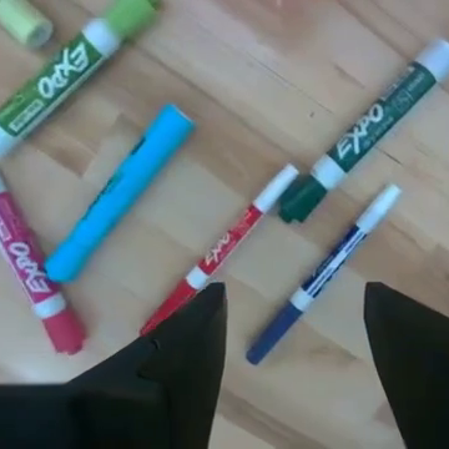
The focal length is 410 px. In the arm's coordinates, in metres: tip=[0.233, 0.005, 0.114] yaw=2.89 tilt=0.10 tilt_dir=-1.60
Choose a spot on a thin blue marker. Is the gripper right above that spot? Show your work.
Thin blue marker: pixel (324, 275)
Going straight down, the gripper lands at: (281, 206)
Offset right in the image ≈ 0.026 m
Offset up in the image ≈ -0.041 m
Image right, in the arm's axes = (cos(yaw), sin(yaw)) = (cos(2.89), sin(2.89)) = (-0.969, 0.249)
Image up, in the arm's axes = (-sin(yaw), cos(yaw)) = (-0.249, -0.969)
Move = offset right * image right + offset up * image up = 0.026 * (-0.969, 0.249) + (-0.041) * (-0.249, -0.969) = (-0.015, 0.046) m
Goal = tip + move = (0.233, 0.005) + (-0.015, 0.046) = (0.218, 0.051) m
Distance to move = sqrt((-0.015)^2 + 0.046^2) = 0.048 m
Lined up (within 0.02 m)? 0.048 >= 0.02, so no
